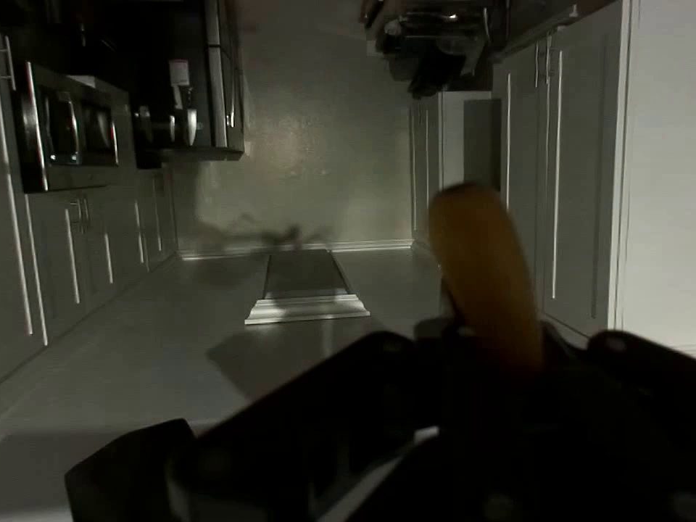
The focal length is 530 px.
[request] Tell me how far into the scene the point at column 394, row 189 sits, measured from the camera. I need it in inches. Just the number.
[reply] 154.2
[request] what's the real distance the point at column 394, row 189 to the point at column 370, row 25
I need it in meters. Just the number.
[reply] 1.131
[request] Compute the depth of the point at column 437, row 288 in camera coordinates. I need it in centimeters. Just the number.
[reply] 273.2
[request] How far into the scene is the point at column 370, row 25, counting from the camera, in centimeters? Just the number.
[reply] 358.9
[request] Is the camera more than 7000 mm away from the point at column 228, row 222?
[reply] no
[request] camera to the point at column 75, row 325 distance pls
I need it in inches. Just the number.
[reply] 78.8
